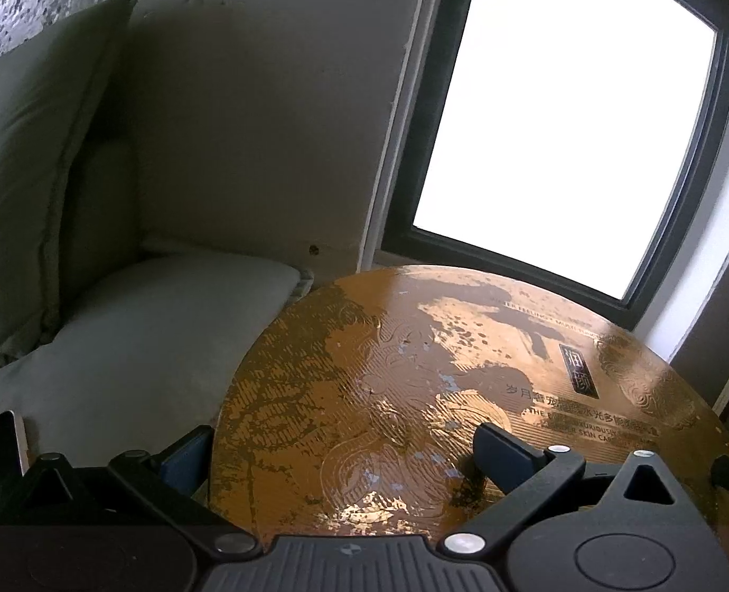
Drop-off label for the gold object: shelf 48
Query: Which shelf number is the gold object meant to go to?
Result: Shelf 48
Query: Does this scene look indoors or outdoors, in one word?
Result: Indoors
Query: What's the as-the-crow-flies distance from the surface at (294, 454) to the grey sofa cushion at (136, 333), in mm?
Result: I'd say 275 mm.
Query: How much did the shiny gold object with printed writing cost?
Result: I can't tell its price from the photo.
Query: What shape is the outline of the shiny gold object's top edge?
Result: Rounded, like an arc
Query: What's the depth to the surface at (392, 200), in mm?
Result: 580 mm.
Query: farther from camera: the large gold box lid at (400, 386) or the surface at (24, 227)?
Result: The surface at (24, 227), it's more distant.
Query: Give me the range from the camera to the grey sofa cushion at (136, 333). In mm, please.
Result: I'd say 317 mm.
